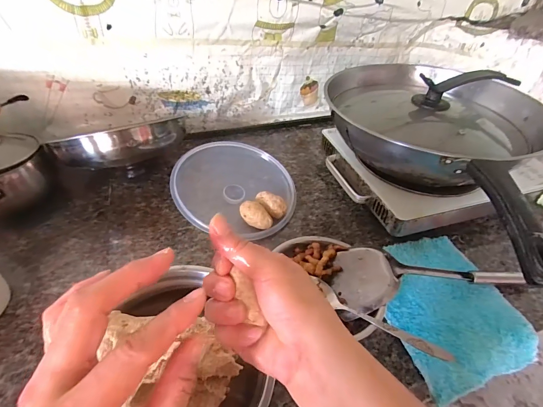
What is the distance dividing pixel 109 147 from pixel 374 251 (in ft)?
1.423

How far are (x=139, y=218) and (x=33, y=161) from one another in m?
0.185

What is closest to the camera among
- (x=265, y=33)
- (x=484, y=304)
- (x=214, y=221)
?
(x=214, y=221)

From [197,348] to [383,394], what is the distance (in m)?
0.116

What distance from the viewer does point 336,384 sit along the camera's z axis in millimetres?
189

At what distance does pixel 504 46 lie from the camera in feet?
2.442

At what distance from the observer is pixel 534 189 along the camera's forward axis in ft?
1.713

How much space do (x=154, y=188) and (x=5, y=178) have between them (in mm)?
213

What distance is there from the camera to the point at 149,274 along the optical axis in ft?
0.587

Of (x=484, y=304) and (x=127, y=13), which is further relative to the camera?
(x=127, y=13)

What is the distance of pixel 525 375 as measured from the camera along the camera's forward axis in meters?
0.933

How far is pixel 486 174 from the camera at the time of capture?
32.7 centimetres

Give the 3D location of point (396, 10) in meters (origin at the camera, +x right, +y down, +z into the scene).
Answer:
(0.279, -0.430, 0.684)

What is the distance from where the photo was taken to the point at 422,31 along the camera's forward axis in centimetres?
76.4

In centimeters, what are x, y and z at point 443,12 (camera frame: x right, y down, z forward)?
(40.5, -45.2, 72.7)

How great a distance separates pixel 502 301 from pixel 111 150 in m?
0.618

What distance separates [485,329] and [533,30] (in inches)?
28.72

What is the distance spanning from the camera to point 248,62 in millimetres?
667

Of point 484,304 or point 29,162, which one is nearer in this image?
point 484,304

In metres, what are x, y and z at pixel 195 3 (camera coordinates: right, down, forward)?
(-0.134, -0.354, 0.545)

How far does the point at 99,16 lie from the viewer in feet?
1.677

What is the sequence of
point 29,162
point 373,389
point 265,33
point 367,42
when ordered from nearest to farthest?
point 373,389 → point 29,162 → point 265,33 → point 367,42

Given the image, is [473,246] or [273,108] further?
[273,108]
